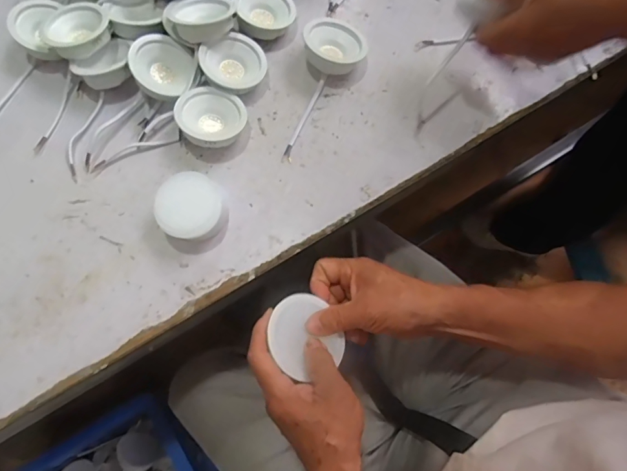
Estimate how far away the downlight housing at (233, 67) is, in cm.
47.9
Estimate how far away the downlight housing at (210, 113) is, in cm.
45.6
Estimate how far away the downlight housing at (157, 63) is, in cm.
46.7
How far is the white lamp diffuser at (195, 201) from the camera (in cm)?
42.7
